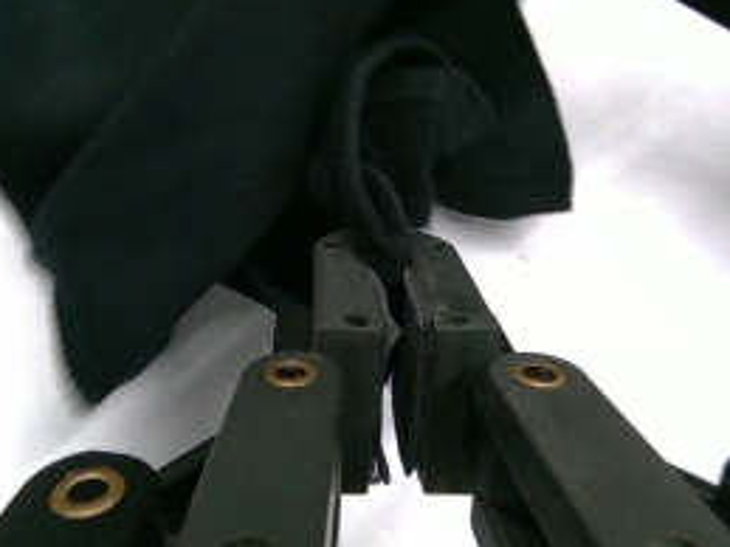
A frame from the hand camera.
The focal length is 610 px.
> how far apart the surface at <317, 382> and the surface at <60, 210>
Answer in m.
0.077m
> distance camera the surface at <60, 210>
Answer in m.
0.120m
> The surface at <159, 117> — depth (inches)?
4.3in
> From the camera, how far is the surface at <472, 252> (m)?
0.244m
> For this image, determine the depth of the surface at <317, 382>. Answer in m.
0.074m
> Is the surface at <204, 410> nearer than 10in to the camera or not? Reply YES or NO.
YES
